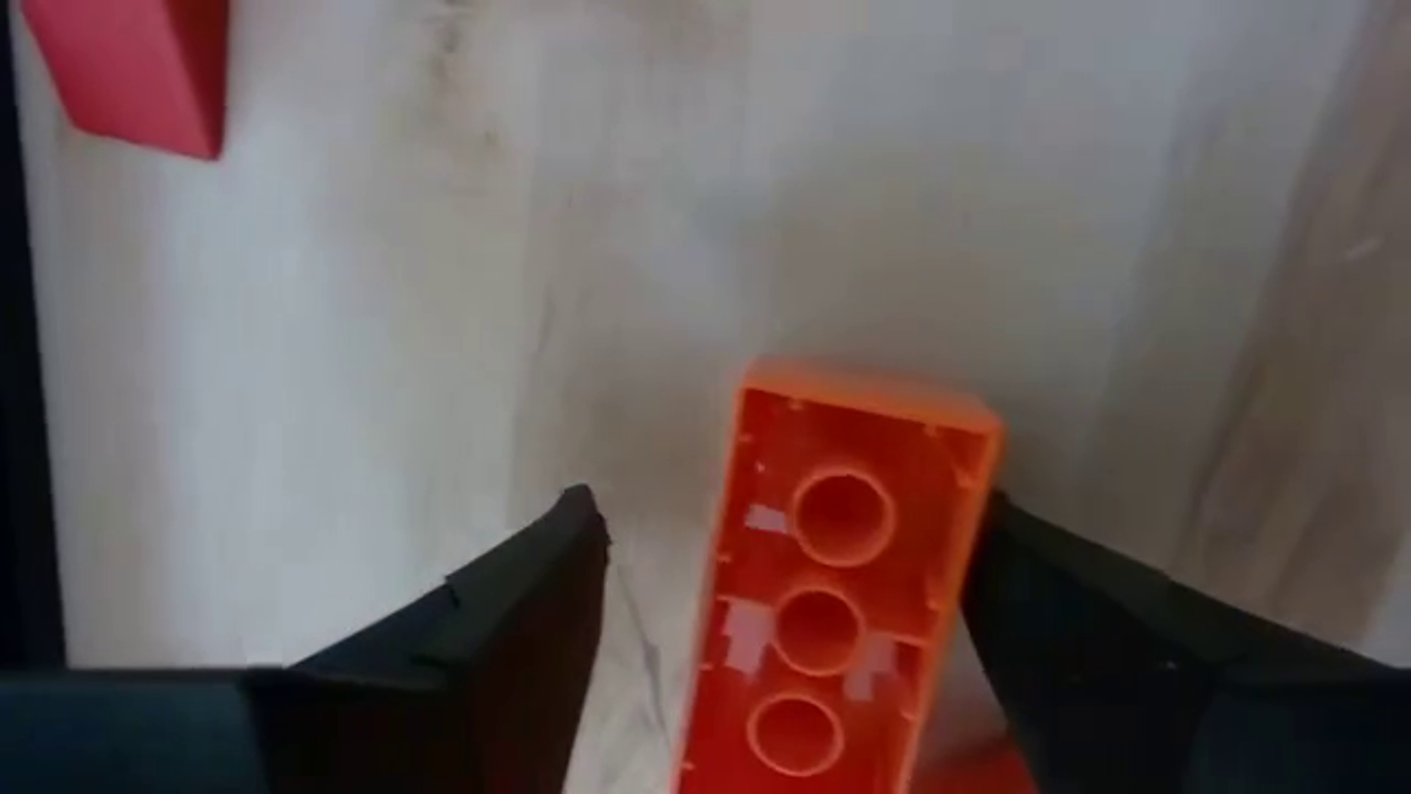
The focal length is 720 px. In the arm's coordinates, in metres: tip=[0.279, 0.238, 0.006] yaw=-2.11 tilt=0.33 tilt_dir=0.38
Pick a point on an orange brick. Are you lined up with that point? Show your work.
Orange brick: at (838, 576)
Where the gripper would land: (778, 528)
Error right in the picture: about 0.012 m
Error up in the picture: about 0.003 m
Picture right, in the arm's axes = (cos(yaw), sin(yaw)) = (cos(-2.11), sin(-2.11)) = (-0.513, -0.858)
Picture up, in the arm's axes = (-sin(yaw), cos(yaw)) = (0.858, -0.513)
Move = error right * picture right + error up * picture up = 0.012 * (-0.513, -0.858) + 0.003 * (0.858, -0.513) = (-0.004, -0.012) m
Goal = tip + move = (0.279, 0.238) + (-0.004, -0.012) = (0.275, 0.226) m
Length of the move = sqrt((-0.004)^2 + (-0.012)^2) = 0.013 m
Lined up (within 0.02 m)? 0.013 < 0.02, so yes
